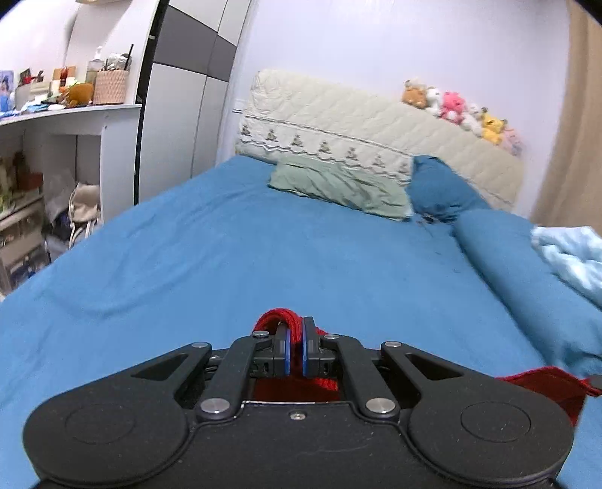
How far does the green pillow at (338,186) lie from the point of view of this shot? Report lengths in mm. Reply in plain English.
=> The estimated depth of the green pillow at (338,186) from the camera is 1114 mm.
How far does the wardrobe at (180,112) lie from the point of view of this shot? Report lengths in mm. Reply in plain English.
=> The estimated depth of the wardrobe at (180,112) from the camera is 997 mm.
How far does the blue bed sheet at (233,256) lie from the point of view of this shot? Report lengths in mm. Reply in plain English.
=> The estimated depth of the blue bed sheet at (233,256) from the camera is 600 mm.
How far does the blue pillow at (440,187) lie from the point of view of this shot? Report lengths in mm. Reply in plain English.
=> The estimated depth of the blue pillow at (440,187) from the camera is 1246 mm.
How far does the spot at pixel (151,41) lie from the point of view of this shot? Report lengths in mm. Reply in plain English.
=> The estimated depth of the spot at pixel (151,41) from the camera is 634 mm.
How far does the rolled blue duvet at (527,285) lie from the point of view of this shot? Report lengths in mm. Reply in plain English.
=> The estimated depth of the rolled blue duvet at (527,285) from the camera is 586 mm.
